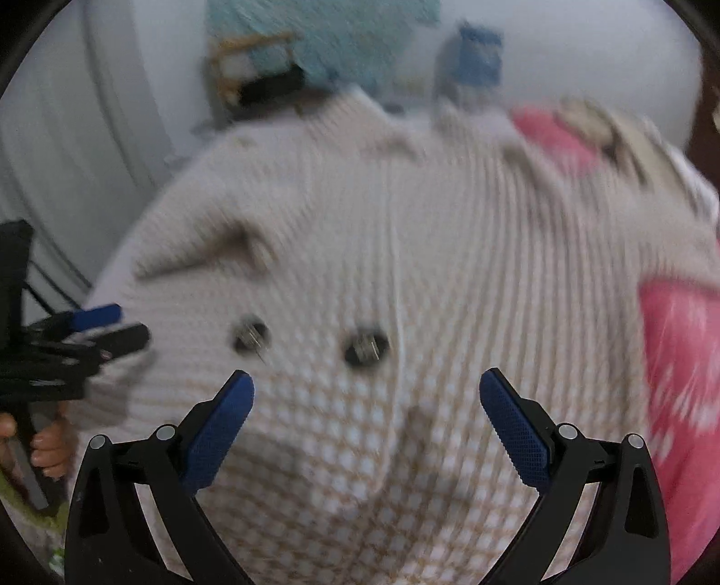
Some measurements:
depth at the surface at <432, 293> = 18 cm
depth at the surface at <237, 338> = 17 cm
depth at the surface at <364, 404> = 14 cm
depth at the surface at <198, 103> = 117 cm
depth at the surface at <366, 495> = 11 cm
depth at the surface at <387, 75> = 128 cm
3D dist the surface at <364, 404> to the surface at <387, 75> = 174 cm
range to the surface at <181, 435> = 6 cm
